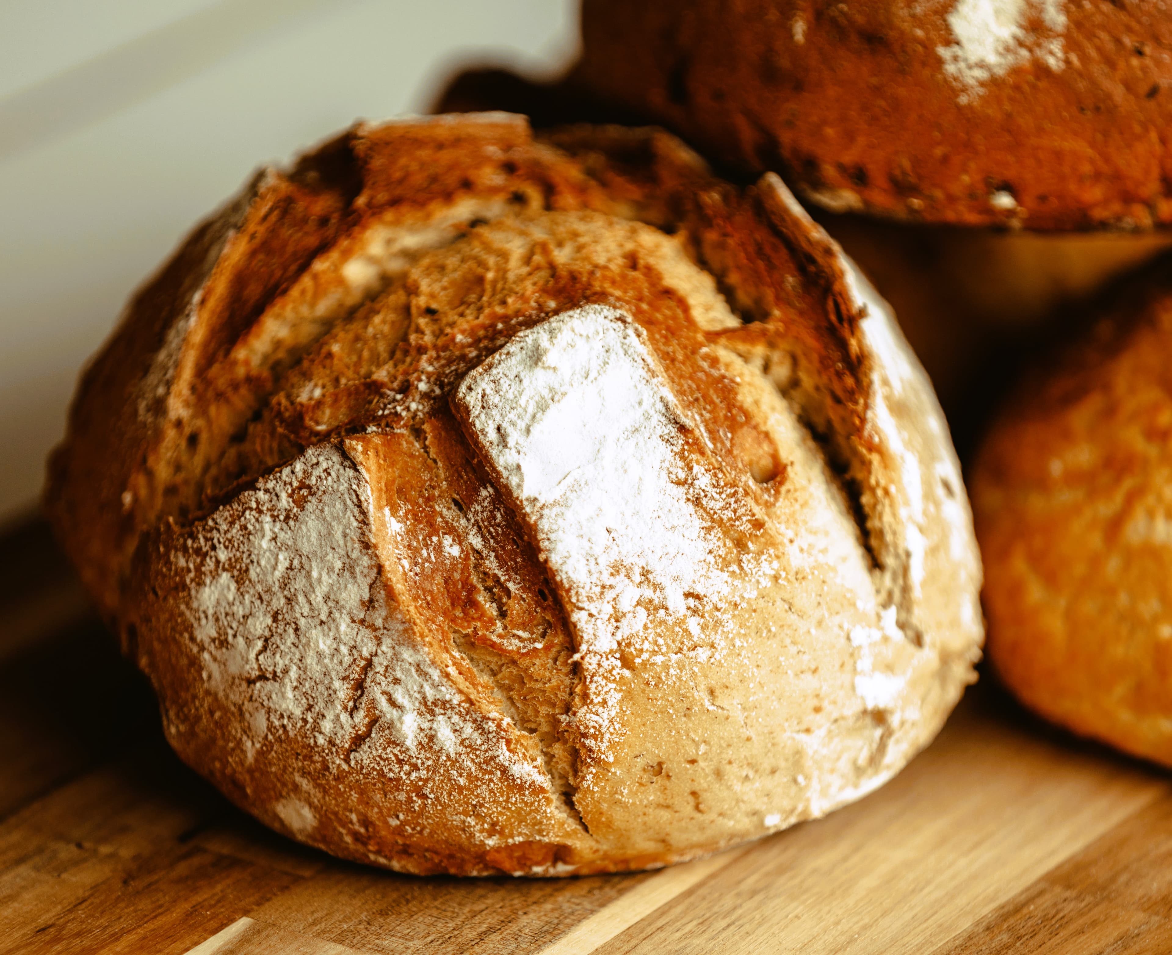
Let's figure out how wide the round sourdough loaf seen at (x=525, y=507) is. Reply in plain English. The physical width of the round sourdough loaf seen at (x=525, y=507) comes out to 20.5 cm.
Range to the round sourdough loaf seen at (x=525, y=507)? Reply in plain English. In this image, the depth of the round sourdough loaf seen at (x=525, y=507) is roughly 38.8 cm.
